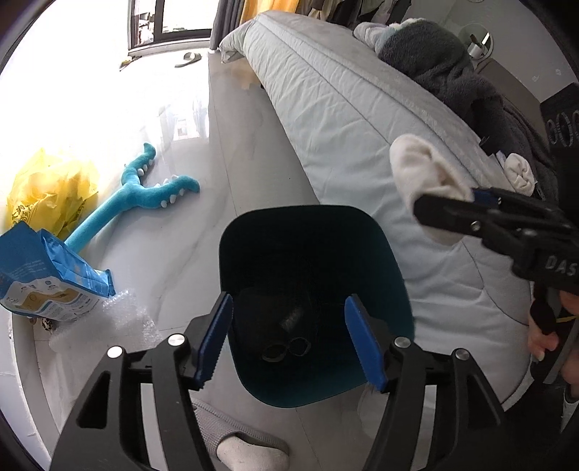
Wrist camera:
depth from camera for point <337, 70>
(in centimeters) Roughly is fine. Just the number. 32
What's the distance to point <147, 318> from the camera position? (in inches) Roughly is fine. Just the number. 15
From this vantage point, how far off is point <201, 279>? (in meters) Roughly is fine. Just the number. 0.47
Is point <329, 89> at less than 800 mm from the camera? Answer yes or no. Yes.
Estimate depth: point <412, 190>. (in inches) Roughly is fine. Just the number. 4
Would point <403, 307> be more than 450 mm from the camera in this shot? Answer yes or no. No.
